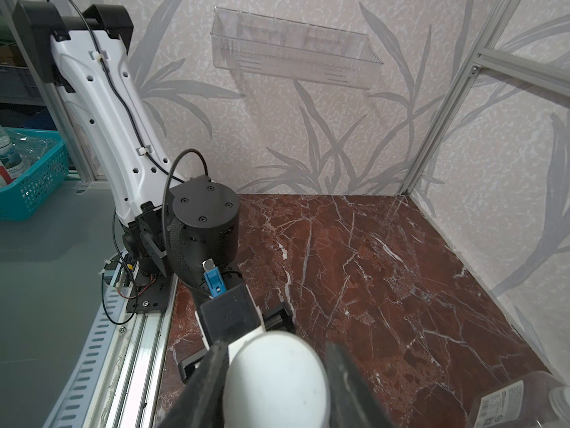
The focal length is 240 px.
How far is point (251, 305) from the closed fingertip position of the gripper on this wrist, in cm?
4.8

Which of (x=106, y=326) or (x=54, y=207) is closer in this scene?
(x=106, y=326)

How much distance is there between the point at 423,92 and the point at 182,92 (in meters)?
0.649

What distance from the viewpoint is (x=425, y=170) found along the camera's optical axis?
813mm

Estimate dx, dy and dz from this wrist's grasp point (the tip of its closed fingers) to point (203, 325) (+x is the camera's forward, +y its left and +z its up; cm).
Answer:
(3.7, 4.2, -0.6)

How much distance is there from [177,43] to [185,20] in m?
0.048

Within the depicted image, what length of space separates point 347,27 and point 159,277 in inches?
26.24

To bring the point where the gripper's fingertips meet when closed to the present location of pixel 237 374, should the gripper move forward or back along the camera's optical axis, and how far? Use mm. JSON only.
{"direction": "back", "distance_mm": 20}

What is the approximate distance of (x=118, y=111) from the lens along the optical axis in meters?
0.272

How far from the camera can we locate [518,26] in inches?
22.13

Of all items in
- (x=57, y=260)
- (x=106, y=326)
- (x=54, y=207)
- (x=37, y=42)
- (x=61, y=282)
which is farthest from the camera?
(x=54, y=207)

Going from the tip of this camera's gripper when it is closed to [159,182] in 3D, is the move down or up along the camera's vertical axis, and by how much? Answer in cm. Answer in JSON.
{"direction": "up", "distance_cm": 8.8}

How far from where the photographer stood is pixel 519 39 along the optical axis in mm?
561

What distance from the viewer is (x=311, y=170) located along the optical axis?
0.798 metres

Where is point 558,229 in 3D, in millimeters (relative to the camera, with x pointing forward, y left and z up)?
(502, -541, -28)

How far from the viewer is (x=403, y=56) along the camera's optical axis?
0.623m

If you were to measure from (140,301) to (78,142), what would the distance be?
45.2 centimetres

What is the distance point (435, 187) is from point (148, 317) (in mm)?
843

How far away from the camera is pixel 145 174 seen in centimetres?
28.5

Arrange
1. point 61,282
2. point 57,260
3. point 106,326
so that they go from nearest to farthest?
point 106,326, point 61,282, point 57,260

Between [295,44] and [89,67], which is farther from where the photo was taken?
[295,44]

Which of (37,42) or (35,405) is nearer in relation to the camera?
(37,42)

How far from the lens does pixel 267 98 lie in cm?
63.8

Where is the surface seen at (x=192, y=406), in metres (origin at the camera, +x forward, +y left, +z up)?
(0.062, 0.025, -0.047)

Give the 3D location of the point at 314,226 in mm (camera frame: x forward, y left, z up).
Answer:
(669, -80, -32)

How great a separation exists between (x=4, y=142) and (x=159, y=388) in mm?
627

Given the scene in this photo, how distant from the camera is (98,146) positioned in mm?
297
